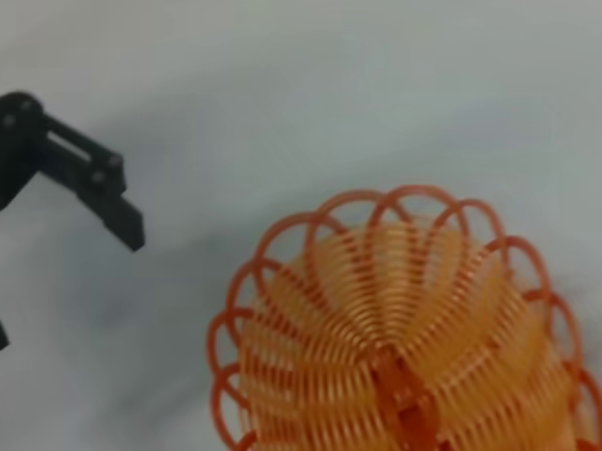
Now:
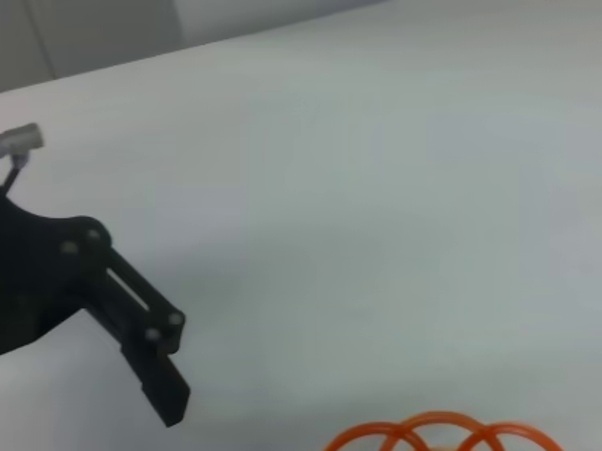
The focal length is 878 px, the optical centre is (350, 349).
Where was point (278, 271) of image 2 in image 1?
[199, 121]
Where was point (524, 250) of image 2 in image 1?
[415, 51]
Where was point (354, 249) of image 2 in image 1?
[263, 86]
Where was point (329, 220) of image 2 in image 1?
[236, 65]
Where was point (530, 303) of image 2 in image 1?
[426, 95]
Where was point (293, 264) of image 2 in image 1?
[211, 112]
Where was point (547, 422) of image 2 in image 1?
[453, 191]
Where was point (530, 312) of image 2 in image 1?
[427, 103]
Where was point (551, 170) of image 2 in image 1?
out of view
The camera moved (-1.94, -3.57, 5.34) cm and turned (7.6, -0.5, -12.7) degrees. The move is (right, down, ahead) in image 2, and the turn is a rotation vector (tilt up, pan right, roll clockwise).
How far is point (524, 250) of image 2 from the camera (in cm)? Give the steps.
In image 1: (415, 51)
Lens distortion: small
Without the rotation = (415, 51) rotated by (-7.6, 0.5, 12.7) degrees = (470, 196)
Disparity in x = 470 - 524 = -54 px
Pixels from centre = 470 - 350 = 120 px
Depth = (focal length * move right - pixels from centre * move ahead) / disparity = (878 * (-1.94) - 120 * 5.34) / (-54) = (-1703.32 - 640.8) / (-54) = -2344.12 / (-54) = 43.4 cm
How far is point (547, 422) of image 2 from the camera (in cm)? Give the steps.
In image 1: (453, 191)
Lens distortion: small
Without the rotation = (453, 191) rotated by (-7.6, 0.5, 12.7) degrees = (478, 335)
Disparity in y = 335 - 422 = -87 px
Pixels from centre = 335 - 349 = -14 px
Depth = (focal length * move down - pixels from centre * move ahead) / disparity = (878 * (-3.57) - (-14) * 5.34) / (-87) = (-3134.46 - (-74.76)) / (-87) = -3059.7 / (-87) = 35.2 cm
